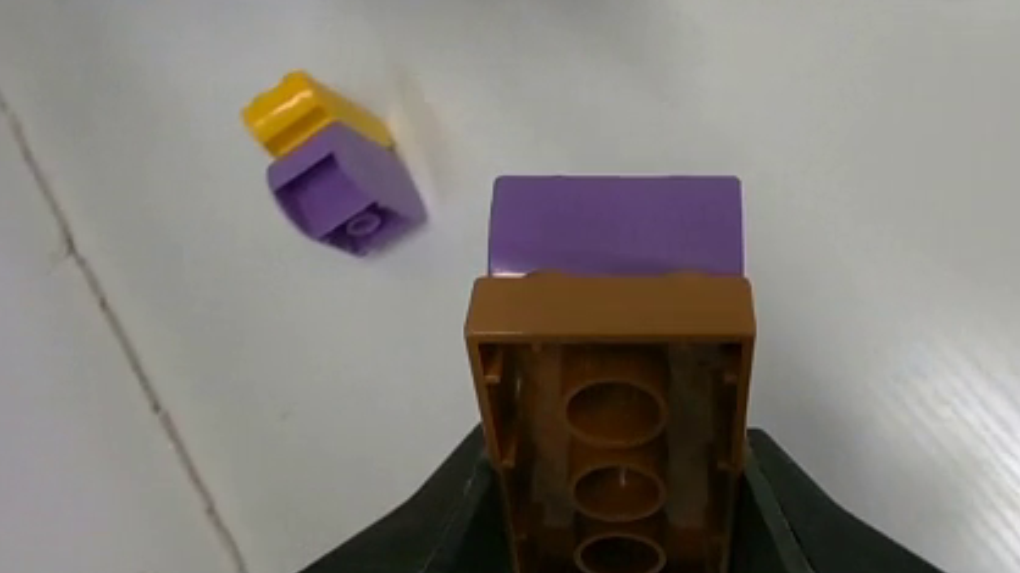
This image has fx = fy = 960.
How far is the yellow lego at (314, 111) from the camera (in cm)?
38.7
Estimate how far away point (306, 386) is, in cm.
41.7
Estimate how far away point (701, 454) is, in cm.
12.4
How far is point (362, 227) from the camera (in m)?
0.392
